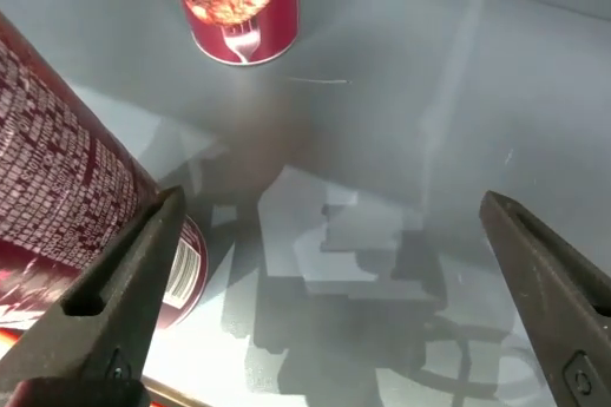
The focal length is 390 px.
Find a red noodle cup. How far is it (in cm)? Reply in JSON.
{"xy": [243, 28], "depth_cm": 20.7}
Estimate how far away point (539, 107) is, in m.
0.225
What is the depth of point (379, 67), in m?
0.233
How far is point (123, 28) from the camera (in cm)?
24.8
